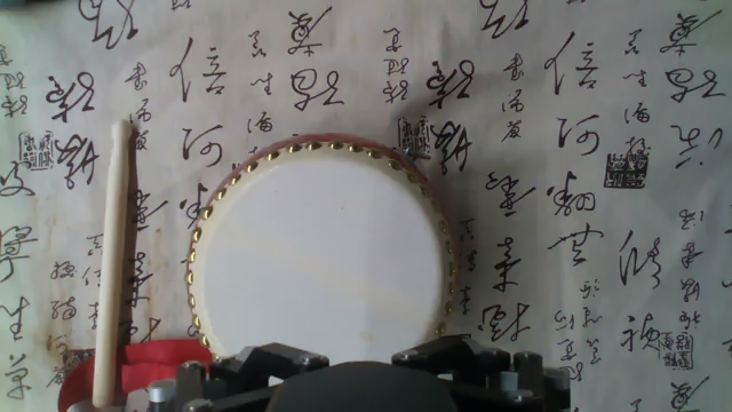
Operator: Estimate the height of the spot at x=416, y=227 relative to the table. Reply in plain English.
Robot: Its height is 11.2 cm.
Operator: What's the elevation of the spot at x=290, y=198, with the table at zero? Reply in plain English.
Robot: Its height is 11.3 cm.
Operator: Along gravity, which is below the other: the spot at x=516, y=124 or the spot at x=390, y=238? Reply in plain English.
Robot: It's the spot at x=516, y=124.
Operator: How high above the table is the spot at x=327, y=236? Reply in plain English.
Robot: Its height is 11.5 cm.
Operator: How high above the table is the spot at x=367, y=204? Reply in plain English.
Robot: It's 11.2 cm up.
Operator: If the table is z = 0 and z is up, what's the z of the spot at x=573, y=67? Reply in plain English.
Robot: Its height is 0.0 cm.
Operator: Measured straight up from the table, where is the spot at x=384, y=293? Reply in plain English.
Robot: Its height is 11.4 cm.
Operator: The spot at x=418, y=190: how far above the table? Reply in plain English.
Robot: Its height is 10.5 cm.
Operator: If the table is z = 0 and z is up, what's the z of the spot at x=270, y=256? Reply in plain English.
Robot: It's 11.6 cm up.
